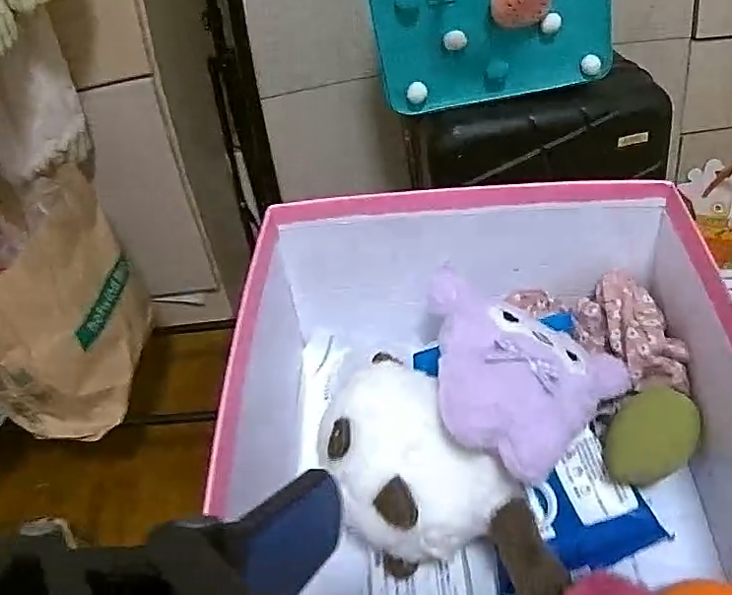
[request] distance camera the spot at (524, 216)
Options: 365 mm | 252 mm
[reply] 365 mm
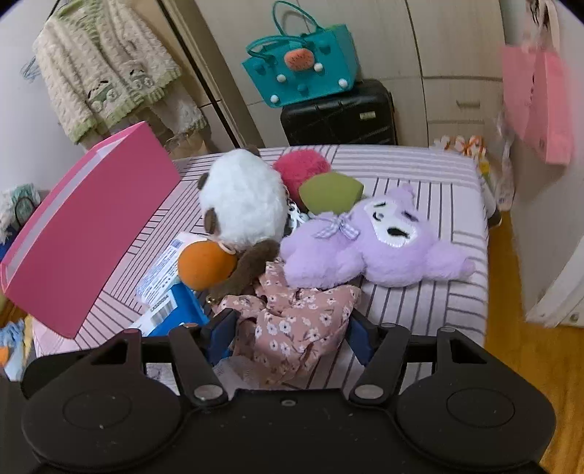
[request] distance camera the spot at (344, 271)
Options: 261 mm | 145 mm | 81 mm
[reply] 145 mm
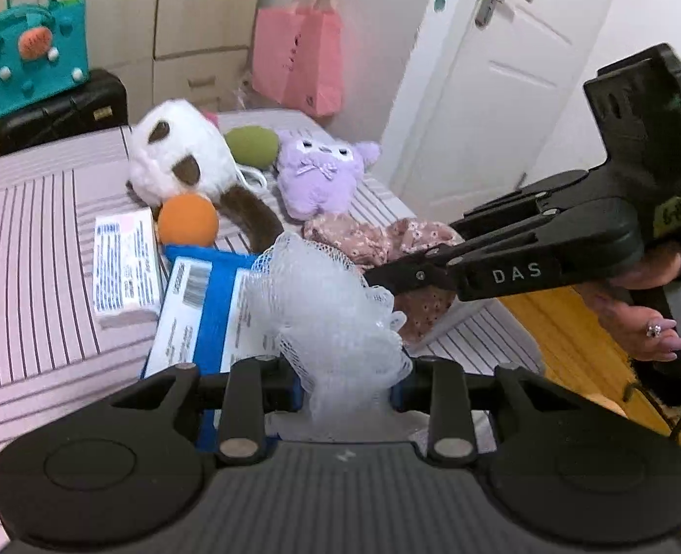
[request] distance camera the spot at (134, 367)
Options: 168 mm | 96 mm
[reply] 168 mm
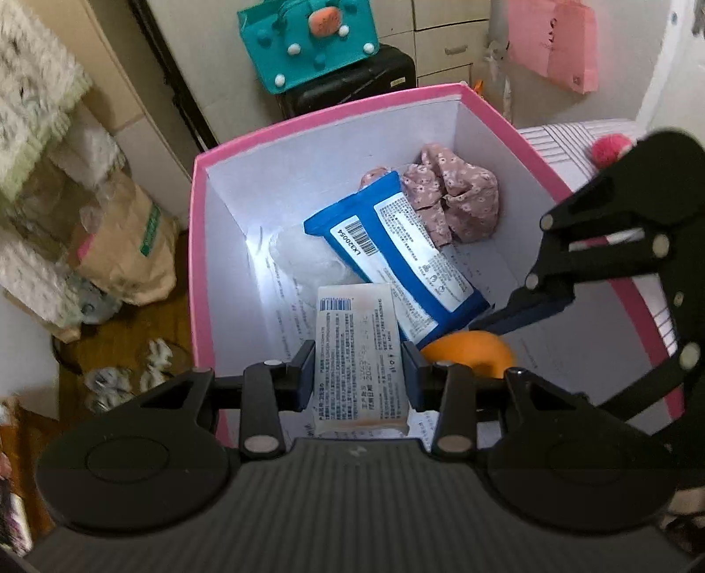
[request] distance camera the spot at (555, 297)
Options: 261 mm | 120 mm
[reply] 120 mm
